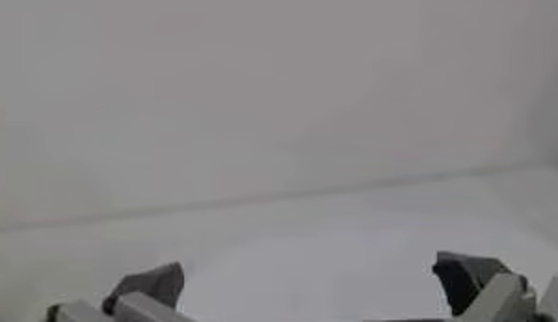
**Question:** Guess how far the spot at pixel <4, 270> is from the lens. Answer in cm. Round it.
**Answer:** 63 centimeters

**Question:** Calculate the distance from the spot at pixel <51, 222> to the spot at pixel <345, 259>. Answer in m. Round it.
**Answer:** 0.40 meters

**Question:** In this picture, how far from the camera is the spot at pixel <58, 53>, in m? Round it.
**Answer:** 0.68 meters

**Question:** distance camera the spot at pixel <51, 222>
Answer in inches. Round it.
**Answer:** 29 inches

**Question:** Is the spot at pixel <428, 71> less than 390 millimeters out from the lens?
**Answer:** Nope

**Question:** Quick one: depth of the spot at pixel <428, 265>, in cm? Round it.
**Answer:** 50 centimeters

